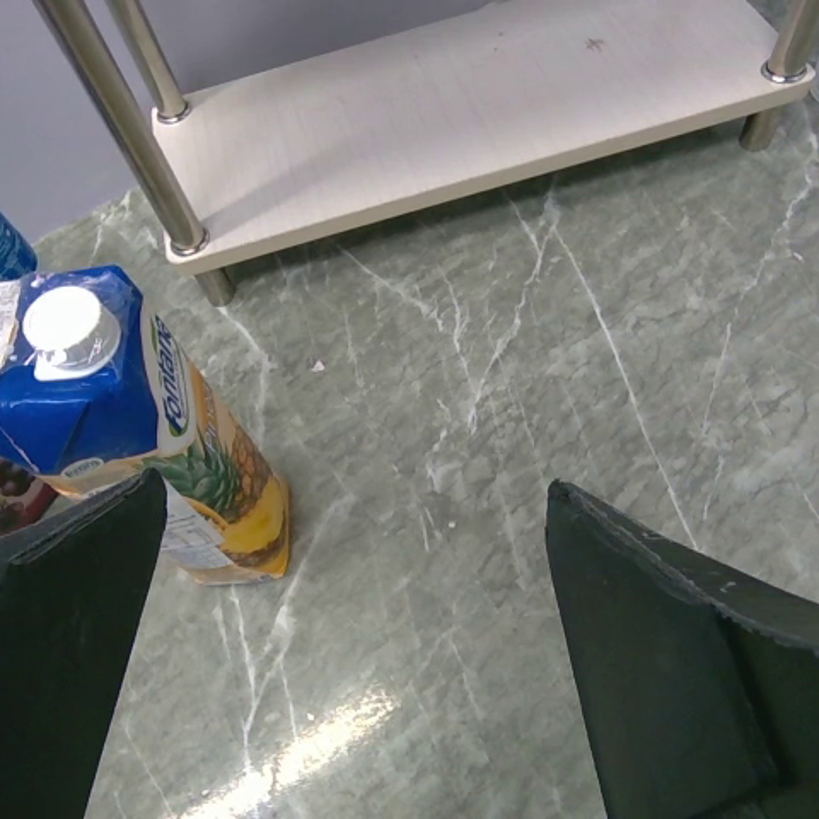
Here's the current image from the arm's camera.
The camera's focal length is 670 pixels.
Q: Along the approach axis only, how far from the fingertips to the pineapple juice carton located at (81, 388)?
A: 0.079 m.
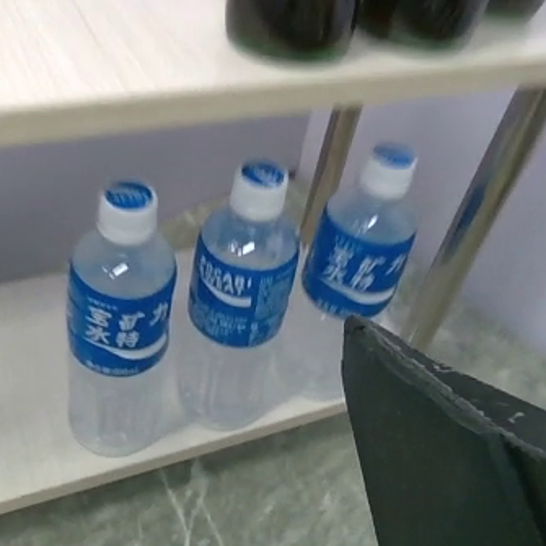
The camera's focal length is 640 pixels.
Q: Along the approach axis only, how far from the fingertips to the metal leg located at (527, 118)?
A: 0.213 m.
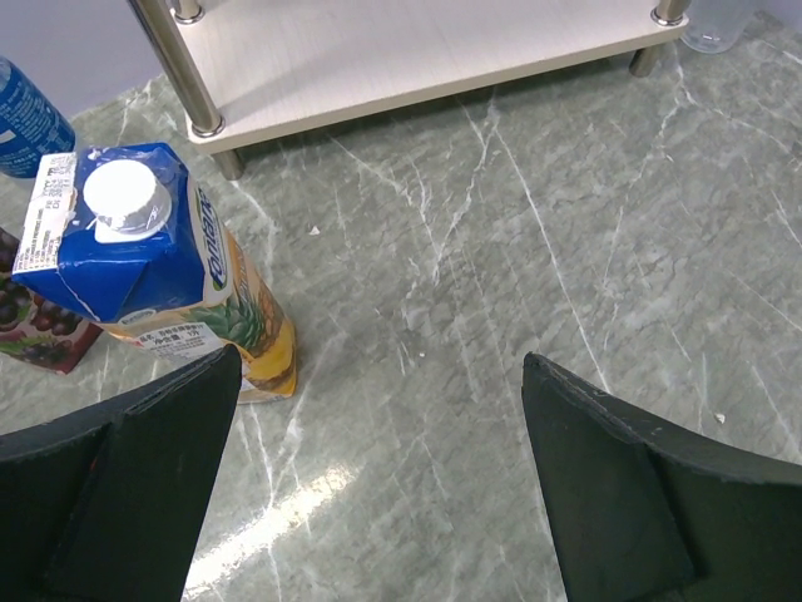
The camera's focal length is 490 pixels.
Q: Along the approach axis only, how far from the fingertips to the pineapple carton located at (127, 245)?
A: 0.065 m.
